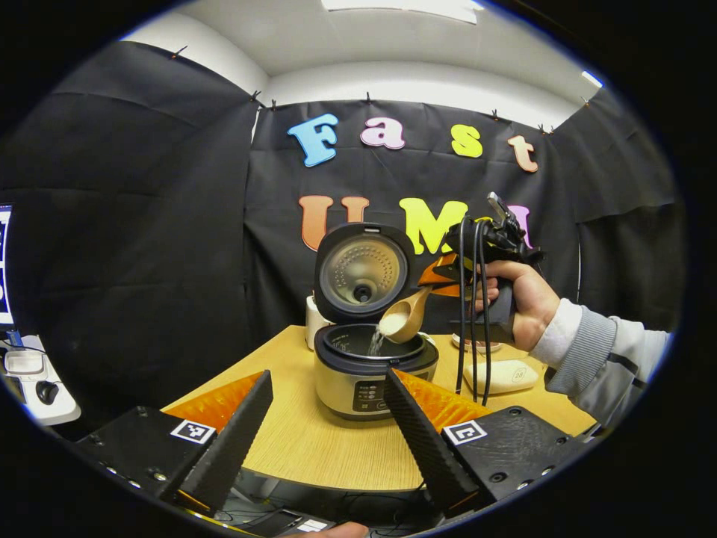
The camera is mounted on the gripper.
How far back from the lens is pixel 207,133 (inches)? Roughly is fine. Leave out the unit.
29
depth of the rice cooker
Measure in inches. Roughly is fine. Leave out the unit. Don't guess: give 'none' if it isn't shown.
13
table visible? Return a boolean.
true
From where this photo was taken, how far away is pixel 491,119 (inches)? Roughly is fine. Leave out the unit.
41
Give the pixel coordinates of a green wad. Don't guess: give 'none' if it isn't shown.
none
